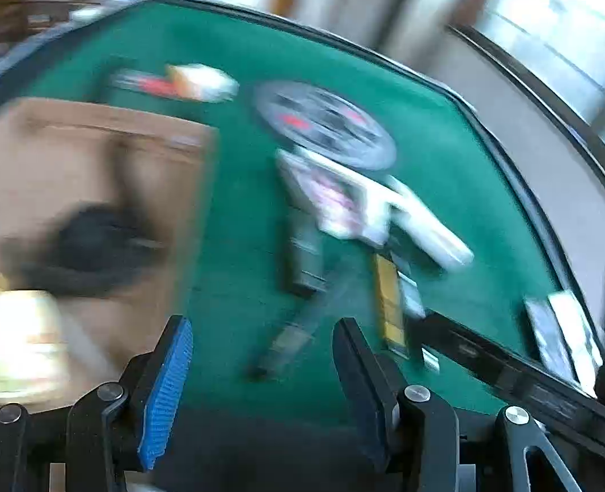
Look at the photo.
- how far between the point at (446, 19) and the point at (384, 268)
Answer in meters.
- 2.196 m
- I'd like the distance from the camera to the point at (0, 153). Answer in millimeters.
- 224 mm
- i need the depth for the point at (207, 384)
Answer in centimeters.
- 19.6 cm
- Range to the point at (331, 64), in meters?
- 0.638 m
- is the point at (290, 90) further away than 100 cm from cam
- Nope
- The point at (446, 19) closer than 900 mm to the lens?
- Nope
